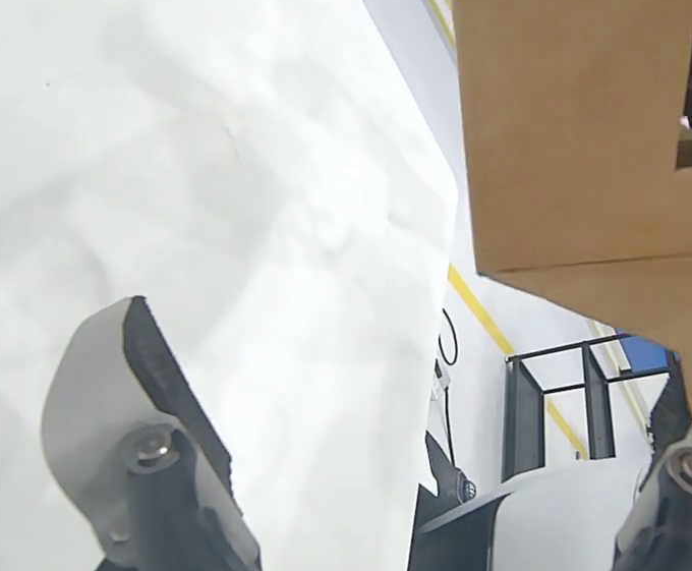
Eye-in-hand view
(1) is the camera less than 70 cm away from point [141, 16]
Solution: Yes
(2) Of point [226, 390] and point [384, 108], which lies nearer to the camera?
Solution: Point [226, 390].
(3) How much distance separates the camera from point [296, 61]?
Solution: Estimated at 44.2 cm.
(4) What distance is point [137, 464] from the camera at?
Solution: It's 7.8 cm away.
